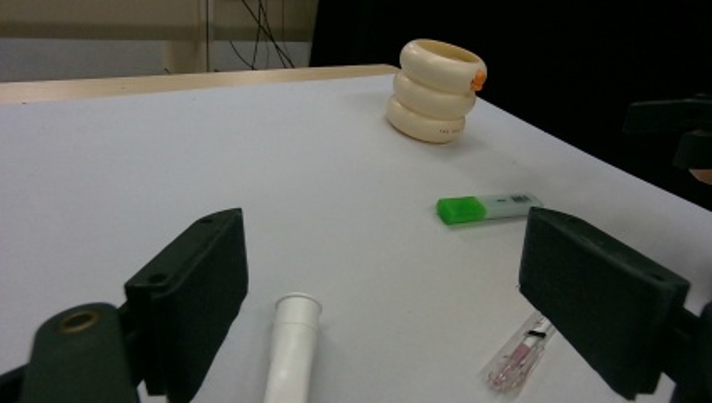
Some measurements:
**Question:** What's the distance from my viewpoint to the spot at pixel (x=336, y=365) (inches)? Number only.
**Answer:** 7.8

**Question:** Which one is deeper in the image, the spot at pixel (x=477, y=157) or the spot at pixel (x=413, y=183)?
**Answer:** spot at pixel (x=477, y=157)

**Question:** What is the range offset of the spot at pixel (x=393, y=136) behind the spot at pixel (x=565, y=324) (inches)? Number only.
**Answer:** 14.2

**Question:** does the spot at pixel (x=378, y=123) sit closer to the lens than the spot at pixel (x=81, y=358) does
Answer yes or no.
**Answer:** No.

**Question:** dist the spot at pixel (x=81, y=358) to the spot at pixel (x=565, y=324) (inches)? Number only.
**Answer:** 3.6

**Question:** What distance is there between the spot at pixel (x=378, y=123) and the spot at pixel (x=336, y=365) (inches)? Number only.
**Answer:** 12.9

